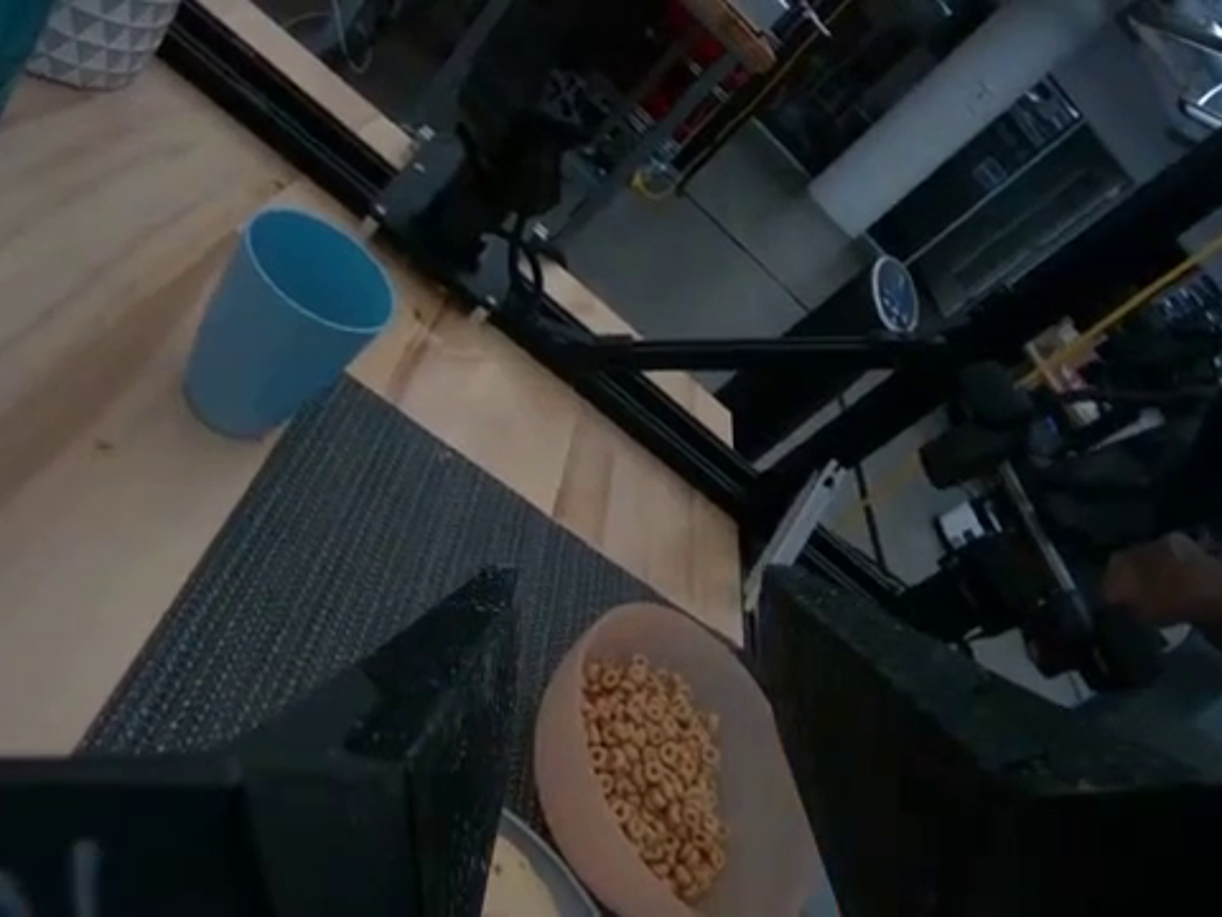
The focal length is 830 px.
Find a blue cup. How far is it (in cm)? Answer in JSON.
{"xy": [250, 352], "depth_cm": 38.5}
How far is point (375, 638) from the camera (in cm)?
41.5
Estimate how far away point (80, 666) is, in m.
0.312
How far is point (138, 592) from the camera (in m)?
0.346
